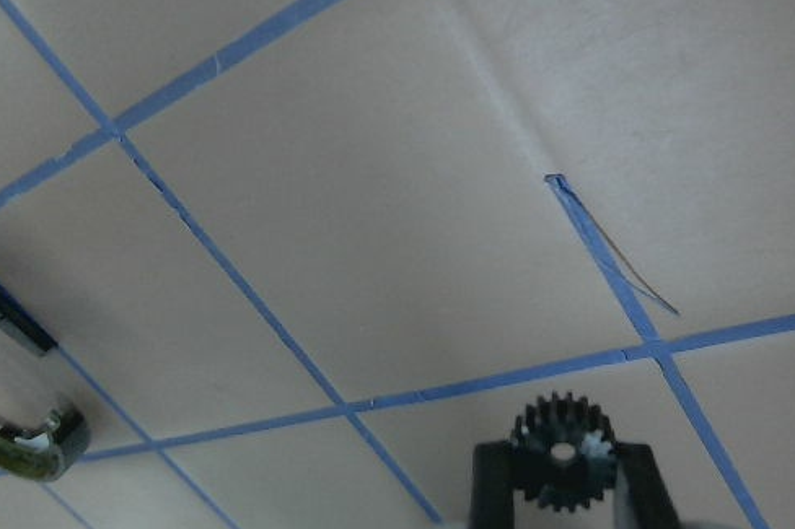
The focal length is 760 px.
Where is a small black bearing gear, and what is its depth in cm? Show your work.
Pixel: (562, 438)
Edges: (562, 399), (562, 507)
Span in the image = 507 − 399 = 108 px
Physical span ≈ 2.0 cm
Distance from the camera = focal length × physical span ÷ span in the image = 760 × 2.0 ÷ 108 = 14.1 cm
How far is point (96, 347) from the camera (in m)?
0.598
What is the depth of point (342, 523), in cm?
63.3
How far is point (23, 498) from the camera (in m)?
0.838
